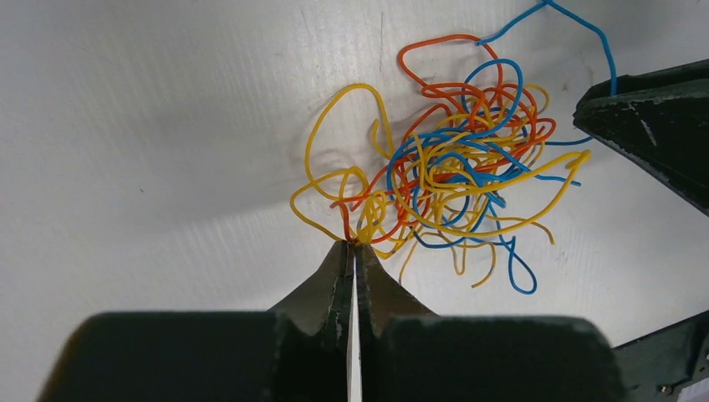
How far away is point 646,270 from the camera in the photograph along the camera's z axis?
27.3cm

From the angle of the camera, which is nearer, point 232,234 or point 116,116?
point 116,116

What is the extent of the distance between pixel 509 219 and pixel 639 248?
0.410ft

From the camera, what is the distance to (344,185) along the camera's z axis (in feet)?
0.59

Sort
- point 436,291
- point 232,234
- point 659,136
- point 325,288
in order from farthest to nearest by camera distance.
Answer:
point 436,291
point 232,234
point 659,136
point 325,288

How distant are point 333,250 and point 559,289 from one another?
0.667ft

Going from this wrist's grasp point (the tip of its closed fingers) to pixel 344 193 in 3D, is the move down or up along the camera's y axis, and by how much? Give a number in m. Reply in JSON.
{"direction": "up", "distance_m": 0.024}

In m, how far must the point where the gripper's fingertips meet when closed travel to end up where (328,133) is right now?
0.06

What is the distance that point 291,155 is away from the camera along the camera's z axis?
169 mm

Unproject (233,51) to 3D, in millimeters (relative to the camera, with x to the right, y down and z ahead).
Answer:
(-51, -62, 146)

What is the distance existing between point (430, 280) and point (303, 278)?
78 millimetres

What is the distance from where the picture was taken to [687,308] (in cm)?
30.9

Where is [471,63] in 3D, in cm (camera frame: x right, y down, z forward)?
(5.4, -6.8, 17.3)

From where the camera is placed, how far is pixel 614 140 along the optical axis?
0.476 ft

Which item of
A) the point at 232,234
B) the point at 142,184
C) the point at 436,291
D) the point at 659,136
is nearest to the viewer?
the point at 659,136

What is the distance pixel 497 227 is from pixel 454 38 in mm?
111

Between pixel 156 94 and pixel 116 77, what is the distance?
15 millimetres

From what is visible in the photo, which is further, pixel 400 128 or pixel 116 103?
pixel 400 128

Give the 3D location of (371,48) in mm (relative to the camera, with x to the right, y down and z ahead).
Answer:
(5, -68, 159)

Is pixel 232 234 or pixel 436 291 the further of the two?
pixel 436 291

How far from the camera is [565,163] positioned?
21.1 centimetres

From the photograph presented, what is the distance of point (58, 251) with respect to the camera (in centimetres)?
15.9

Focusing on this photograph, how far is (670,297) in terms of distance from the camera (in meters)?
0.30

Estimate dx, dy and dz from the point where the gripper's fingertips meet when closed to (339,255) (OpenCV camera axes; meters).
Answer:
(-0.005, -0.002, -0.028)

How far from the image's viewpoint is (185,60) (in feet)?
0.47

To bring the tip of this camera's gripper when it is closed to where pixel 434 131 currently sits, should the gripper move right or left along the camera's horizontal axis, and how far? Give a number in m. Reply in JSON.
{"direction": "right", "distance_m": 0.037}

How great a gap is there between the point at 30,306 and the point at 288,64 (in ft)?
0.53
